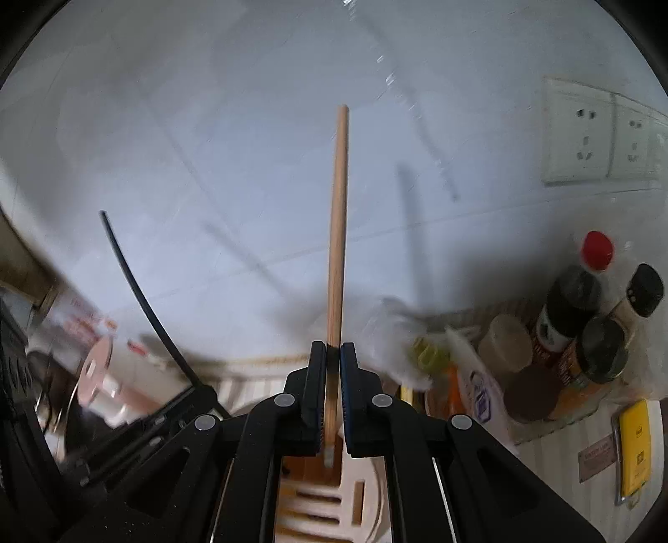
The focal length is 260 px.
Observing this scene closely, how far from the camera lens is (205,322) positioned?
0.985 feet

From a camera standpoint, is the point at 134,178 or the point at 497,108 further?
the point at 134,178

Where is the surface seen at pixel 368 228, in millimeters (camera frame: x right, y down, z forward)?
(24, -43, 188)

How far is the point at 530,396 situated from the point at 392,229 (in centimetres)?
19.3

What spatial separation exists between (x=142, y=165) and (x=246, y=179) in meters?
0.092

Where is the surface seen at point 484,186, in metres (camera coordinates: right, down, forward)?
(0.106, -0.072, 0.152)

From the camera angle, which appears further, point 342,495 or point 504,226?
point 504,226

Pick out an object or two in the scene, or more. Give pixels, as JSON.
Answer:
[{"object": "light wooden chopstick", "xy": [338, 209]}, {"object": "black chopstick", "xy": [138, 293]}]

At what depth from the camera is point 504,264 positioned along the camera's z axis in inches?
8.07

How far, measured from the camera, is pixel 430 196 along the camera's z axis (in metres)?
0.164

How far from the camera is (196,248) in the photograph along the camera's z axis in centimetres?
20.8

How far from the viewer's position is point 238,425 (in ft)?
0.226

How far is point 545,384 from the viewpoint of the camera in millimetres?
163

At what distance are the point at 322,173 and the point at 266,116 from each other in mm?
53

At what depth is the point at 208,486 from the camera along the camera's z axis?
0.044 m

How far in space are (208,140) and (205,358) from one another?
36.1 cm

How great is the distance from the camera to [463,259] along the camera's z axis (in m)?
0.205
